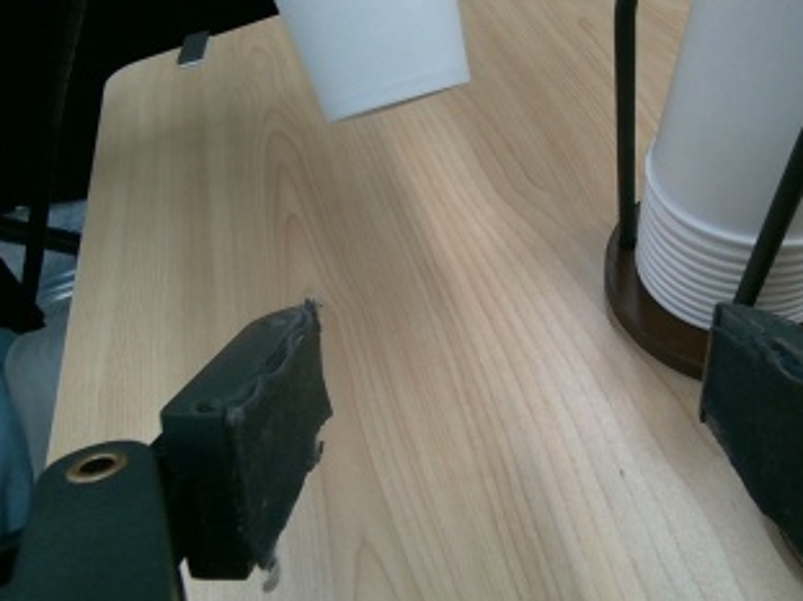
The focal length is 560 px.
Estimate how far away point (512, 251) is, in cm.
26.9
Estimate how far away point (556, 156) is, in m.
0.306
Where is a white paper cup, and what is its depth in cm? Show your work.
Location: (380, 47)
Edge pixels: (302, 61), (460, 35)
Size in pixels = sqrt((460 - 302)**2 + (61 - 35)**2) = 160 px
Physical size ~ 5.4 cm
Distance = focal length * physical size / size in pixels = 560 * 5.4 / 160 = 18.9 cm
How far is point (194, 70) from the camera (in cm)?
43.5
